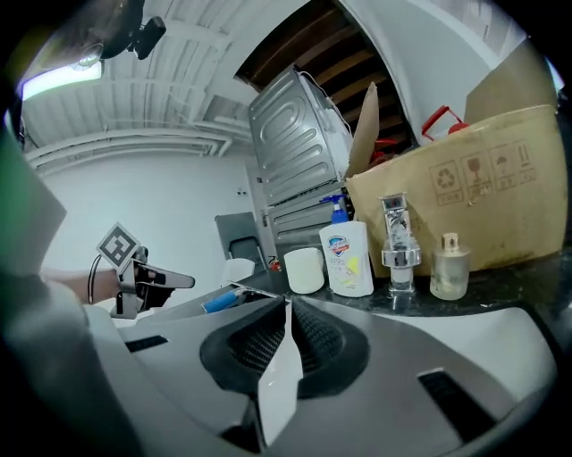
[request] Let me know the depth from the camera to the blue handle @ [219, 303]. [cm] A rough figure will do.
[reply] 28 cm
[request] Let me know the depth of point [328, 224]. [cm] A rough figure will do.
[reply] 62 cm
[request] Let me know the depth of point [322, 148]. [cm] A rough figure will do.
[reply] 57 cm
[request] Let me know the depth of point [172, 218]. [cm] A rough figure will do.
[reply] 155 cm
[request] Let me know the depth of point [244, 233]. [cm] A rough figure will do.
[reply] 215 cm
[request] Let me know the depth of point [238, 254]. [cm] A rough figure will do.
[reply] 200 cm
